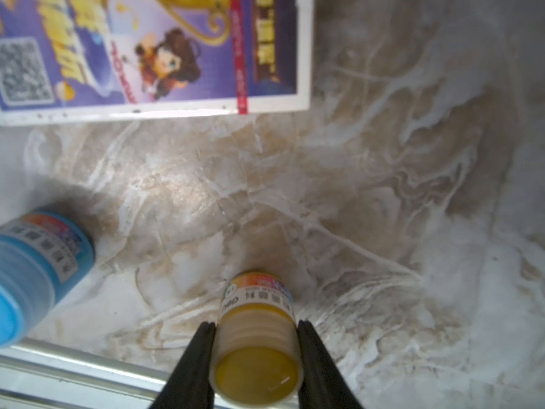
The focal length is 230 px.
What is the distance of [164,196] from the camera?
89 mm

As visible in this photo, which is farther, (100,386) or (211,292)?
(100,386)

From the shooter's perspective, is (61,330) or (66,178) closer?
(66,178)

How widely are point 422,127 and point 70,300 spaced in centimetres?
16.8

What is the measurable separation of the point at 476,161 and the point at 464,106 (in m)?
0.021

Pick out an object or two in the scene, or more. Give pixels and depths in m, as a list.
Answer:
- orange paint can (259, 293): 0.091 m

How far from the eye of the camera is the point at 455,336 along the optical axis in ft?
0.406

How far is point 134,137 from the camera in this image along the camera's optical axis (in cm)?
8.0

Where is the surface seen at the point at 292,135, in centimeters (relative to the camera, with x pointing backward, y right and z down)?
(-8.3, 0.7, -2.3)

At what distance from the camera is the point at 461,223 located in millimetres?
100

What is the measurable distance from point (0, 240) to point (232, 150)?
82mm

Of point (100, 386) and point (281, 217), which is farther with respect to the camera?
point (100, 386)

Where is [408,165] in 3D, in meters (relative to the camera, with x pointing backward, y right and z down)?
(-0.090, 0.050, -0.014)

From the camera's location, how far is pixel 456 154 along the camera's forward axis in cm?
8.9

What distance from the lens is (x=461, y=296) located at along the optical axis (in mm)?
114

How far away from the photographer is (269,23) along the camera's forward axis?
0.056 metres

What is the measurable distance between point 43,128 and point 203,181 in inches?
2.35

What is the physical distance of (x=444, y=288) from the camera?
0.112m
